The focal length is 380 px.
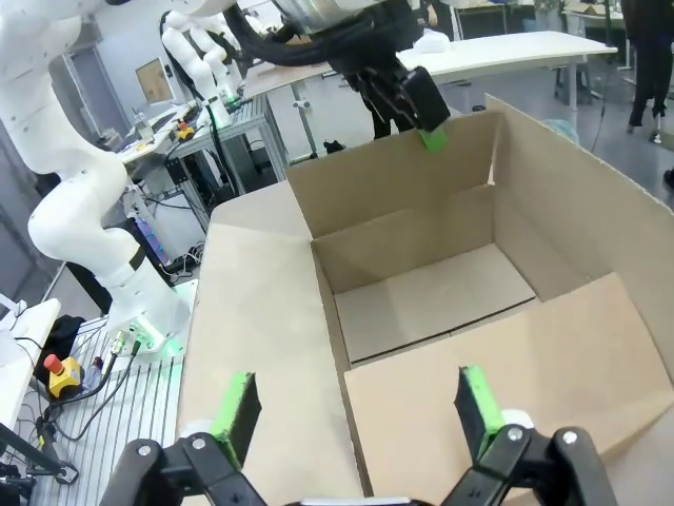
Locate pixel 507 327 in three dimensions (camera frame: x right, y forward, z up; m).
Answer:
(0.139, 0.278, -0.049)

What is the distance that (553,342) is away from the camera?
0.825 ft

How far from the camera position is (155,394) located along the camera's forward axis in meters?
0.708

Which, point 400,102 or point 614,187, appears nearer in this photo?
point 614,187

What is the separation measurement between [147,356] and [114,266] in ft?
0.750

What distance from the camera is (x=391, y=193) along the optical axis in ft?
1.553

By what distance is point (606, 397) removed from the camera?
204 mm

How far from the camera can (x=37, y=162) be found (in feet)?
1.773

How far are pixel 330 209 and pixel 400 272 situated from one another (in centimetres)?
16.5

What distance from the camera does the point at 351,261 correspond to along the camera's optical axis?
0.545 meters

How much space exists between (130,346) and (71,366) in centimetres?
18.2

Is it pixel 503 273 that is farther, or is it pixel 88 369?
pixel 88 369

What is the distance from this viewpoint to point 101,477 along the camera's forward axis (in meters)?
0.555

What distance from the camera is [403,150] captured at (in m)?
0.430

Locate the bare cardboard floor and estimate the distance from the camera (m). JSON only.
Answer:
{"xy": [431, 299], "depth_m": 0.517}

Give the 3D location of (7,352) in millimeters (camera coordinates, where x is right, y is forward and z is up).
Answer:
(-830, 719, -226)

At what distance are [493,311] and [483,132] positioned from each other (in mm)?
227

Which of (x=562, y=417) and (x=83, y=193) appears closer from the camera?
(x=562, y=417)
